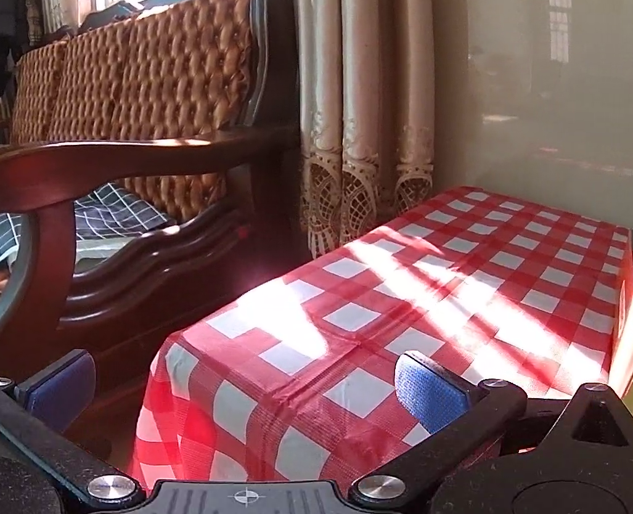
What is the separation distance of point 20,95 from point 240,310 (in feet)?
5.992

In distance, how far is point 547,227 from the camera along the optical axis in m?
0.524

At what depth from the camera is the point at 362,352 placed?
297 millimetres

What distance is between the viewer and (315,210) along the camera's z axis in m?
0.723

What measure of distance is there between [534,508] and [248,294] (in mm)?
316

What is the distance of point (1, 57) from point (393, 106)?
70.93 inches

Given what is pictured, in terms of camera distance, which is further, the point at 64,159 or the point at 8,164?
the point at 64,159

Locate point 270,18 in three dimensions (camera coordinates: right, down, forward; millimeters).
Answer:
(-66, -403, 704)

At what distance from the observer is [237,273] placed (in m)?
0.758

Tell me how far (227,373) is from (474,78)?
0.598m

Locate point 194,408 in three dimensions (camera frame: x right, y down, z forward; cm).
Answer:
(-7.7, 10.0, 28.3)

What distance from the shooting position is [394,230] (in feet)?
1.631

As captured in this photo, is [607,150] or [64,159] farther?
[607,150]

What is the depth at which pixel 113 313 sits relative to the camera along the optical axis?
585 mm

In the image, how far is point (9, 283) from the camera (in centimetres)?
51.0

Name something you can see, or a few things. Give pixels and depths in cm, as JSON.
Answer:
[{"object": "carved wooden sofa", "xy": [148, 162], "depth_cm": 55.7}, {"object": "red checked cloth", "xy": [432, 304], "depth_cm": 35.3}]

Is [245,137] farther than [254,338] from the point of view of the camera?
Yes

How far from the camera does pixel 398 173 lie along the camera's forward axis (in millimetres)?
710
